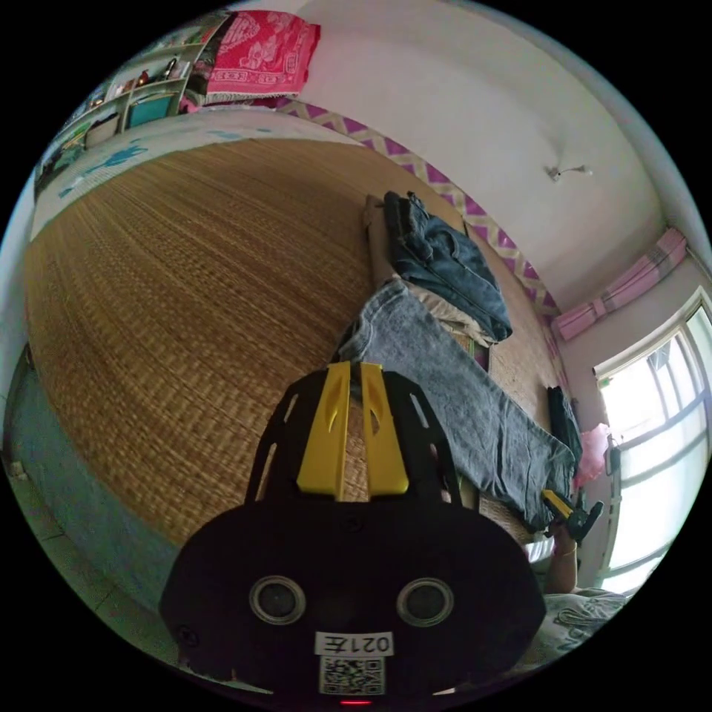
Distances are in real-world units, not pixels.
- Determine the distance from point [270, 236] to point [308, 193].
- Looks like 0.257 meters.
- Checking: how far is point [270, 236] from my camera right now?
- It's roughly 0.314 meters from the lens.
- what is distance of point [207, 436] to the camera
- The depth is 0.170 meters.
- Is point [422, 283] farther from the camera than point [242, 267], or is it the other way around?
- I think point [422, 283].
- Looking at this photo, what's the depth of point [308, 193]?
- Approximately 0.437 meters.
